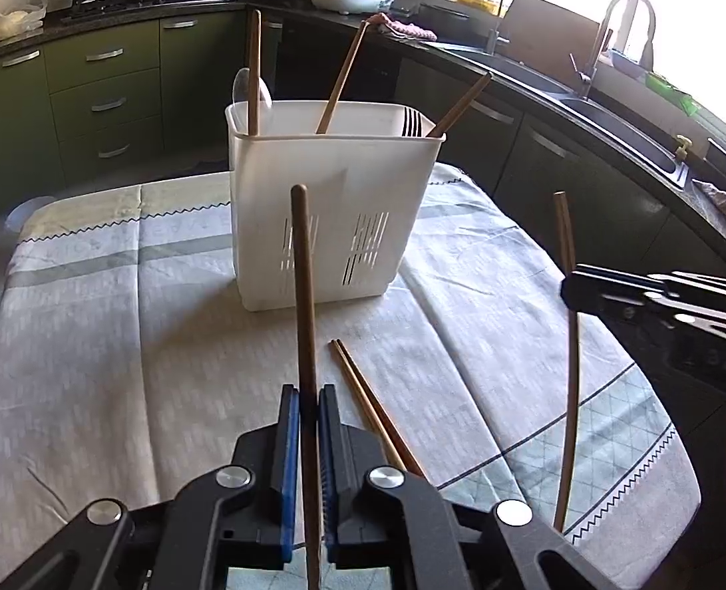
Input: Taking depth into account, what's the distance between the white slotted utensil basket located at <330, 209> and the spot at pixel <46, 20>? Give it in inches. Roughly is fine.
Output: 73 inches.
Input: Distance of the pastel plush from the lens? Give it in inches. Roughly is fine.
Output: The camera can't see the pastel plush from here.
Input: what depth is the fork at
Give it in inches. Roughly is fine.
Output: 12 inches.
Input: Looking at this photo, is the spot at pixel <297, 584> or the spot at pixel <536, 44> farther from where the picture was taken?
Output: The spot at pixel <536, 44>.
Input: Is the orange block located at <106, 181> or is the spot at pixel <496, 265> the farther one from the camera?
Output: I don't see any orange block in this image.
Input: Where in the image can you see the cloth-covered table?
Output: <97, 342>
